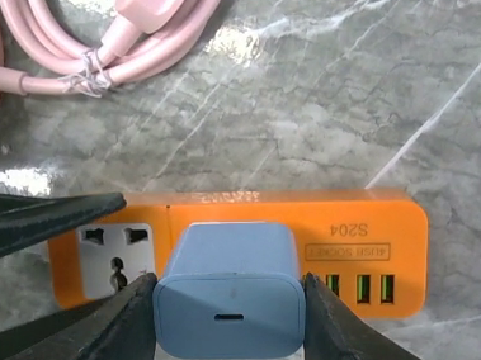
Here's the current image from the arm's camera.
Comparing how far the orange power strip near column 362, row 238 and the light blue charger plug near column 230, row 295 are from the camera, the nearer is the light blue charger plug.
